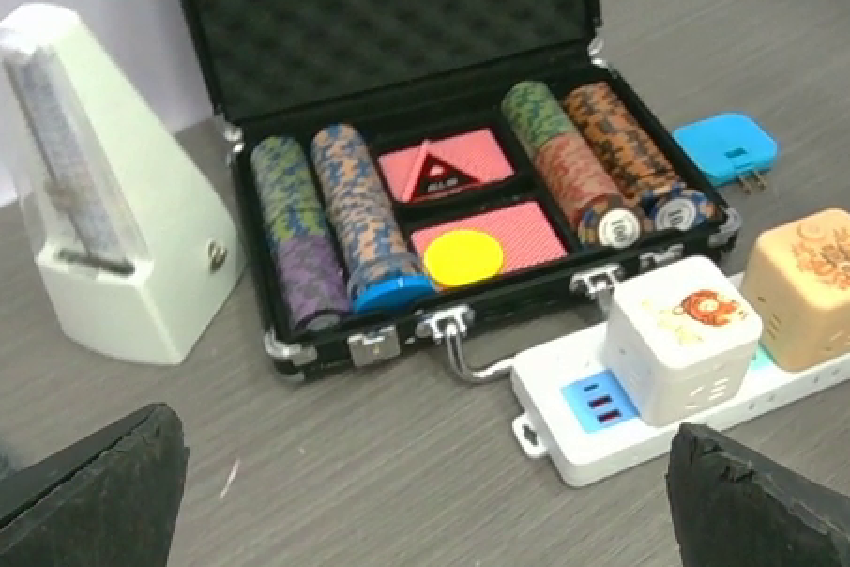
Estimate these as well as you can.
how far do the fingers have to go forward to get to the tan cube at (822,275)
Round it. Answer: Approximately 8 in.
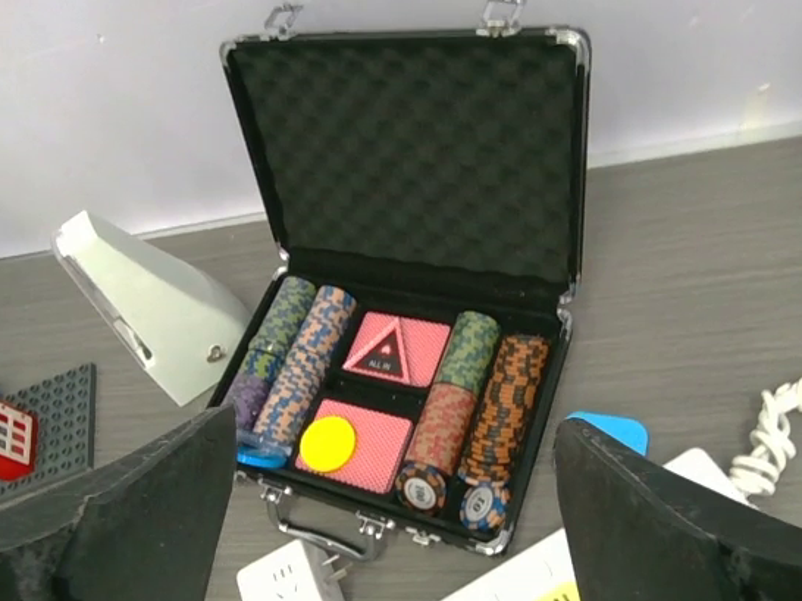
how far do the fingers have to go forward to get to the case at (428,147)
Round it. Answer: Approximately 14 in.
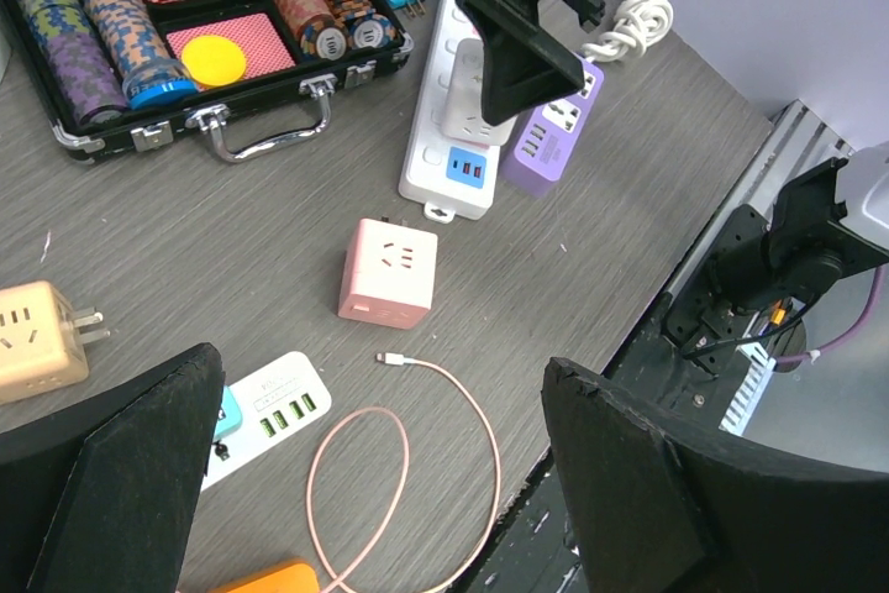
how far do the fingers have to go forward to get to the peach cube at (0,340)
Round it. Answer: Approximately 4 in.
